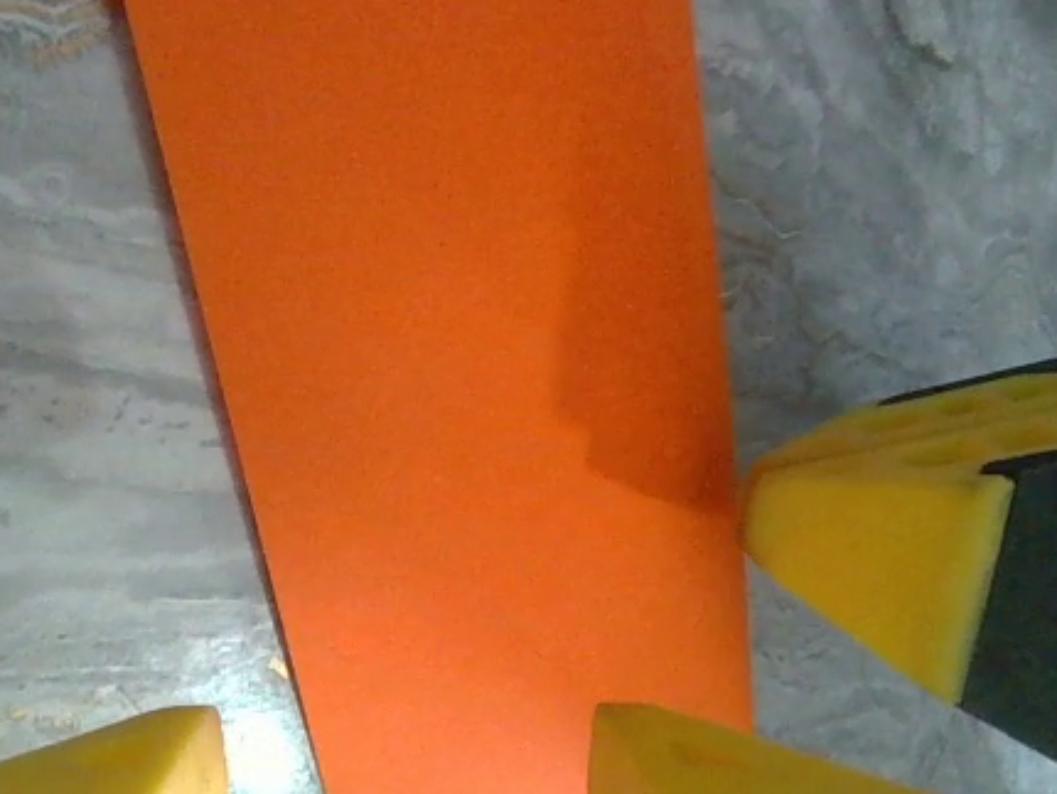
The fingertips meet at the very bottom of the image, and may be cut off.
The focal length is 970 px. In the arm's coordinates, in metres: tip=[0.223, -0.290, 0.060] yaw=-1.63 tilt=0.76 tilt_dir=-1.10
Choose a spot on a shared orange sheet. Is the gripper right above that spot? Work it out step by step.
Shared orange sheet: pixel (409, 15)
Going straight down, the gripper lands at: (198, 641)
Offset right in the image: about 0.033 m
Offset up in the image: about 0.085 m
Image right, in the arm's axes = (cos(yaw), sin(yaw)) = (cos(-1.63), sin(-1.63)) = (-0.059, -0.998)
Image up, in the arm's axes = (-sin(yaw), cos(yaw)) = (0.998, -0.059)
Move = offset right * image right + offset up * image up = 0.033 * (-0.059, -0.998) + 0.085 * (0.998, -0.059) = (0.083, -0.038) m
Goal = tip + move = (0.223, -0.290) + (0.083, -0.038) = (0.306, -0.328) m
Length of the move = sqrt(0.083^2 + (-0.038)^2) = 0.091 m
Lined up (within 0.02 m)? 0.091 >= 0.02, so no
